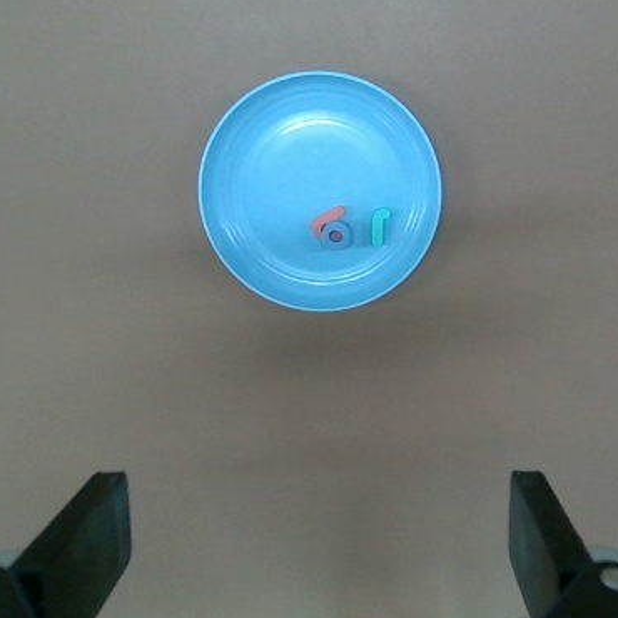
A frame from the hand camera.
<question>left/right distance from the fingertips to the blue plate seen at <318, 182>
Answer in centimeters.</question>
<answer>left: 2.7 cm</answer>
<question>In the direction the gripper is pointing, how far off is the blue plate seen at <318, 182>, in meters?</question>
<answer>about 0.384 m</answer>
